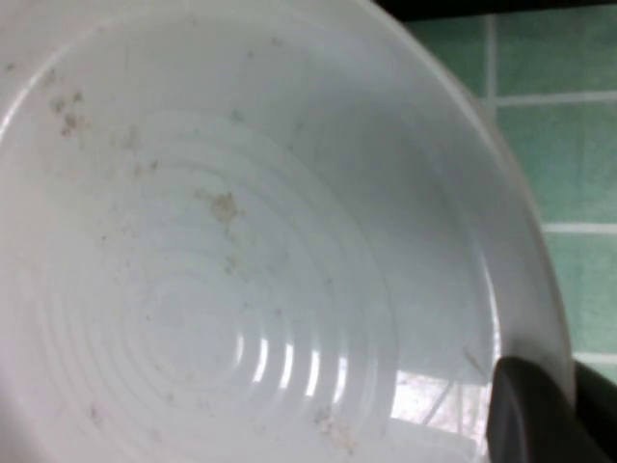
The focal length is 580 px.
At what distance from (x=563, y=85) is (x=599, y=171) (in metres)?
0.03

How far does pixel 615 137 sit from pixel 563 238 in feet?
0.12

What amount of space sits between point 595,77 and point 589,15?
0.02 metres

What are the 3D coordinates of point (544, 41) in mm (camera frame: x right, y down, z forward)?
(82, -66, 199)

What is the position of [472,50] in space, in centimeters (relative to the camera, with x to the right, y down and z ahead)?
(6.0, -6.5, 20.4)

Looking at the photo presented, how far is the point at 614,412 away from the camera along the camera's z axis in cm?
9.1

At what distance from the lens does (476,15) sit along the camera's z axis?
0.20 meters

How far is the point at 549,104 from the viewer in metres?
0.20

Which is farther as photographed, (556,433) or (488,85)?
(488,85)

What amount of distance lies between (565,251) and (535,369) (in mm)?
109

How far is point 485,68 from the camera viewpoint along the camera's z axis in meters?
0.20

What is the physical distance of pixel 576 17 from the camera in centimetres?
19.6

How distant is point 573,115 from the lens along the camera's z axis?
19.8 cm

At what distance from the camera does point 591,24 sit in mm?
195

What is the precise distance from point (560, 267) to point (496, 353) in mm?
86

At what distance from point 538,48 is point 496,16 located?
1.8cm

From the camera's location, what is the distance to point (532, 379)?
0.10 meters

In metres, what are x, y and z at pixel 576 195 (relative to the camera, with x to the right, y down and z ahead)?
(0.094, -0.015, 0.200)

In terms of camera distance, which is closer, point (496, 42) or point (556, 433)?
point (556, 433)

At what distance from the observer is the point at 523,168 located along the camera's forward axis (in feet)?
0.67
